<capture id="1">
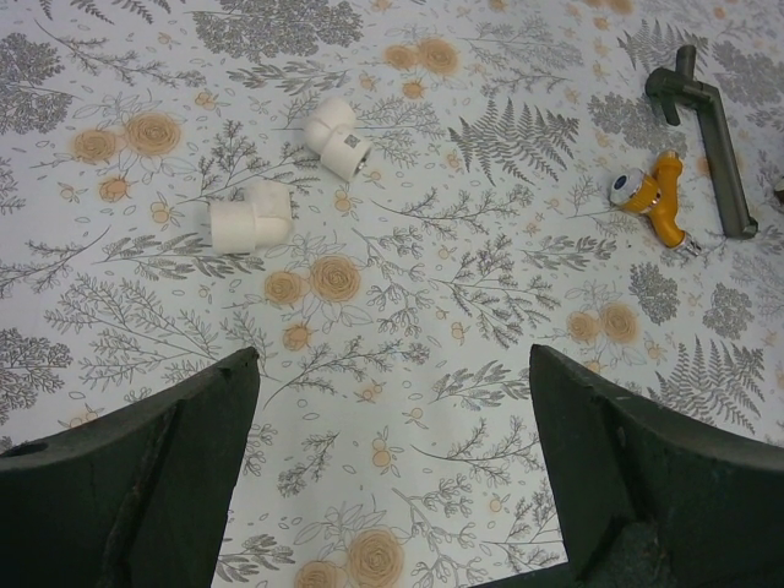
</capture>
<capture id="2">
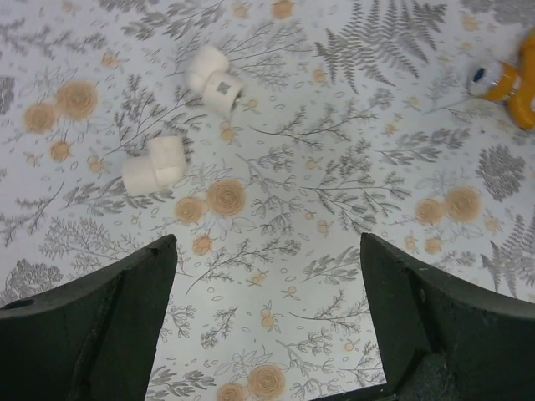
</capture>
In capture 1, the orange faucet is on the right.
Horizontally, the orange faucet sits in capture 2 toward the right.
